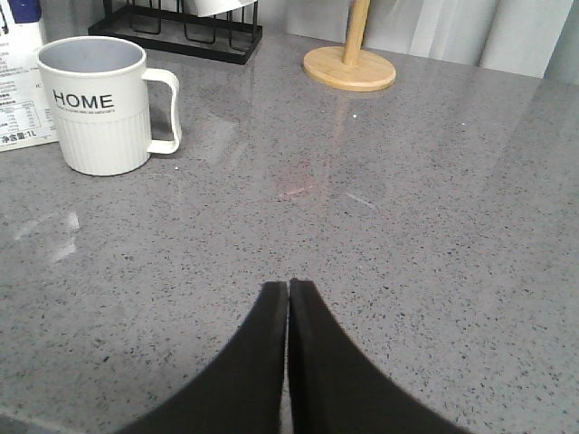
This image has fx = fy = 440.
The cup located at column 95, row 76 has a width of 103 mm.
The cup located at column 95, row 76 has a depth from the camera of 338 mm.
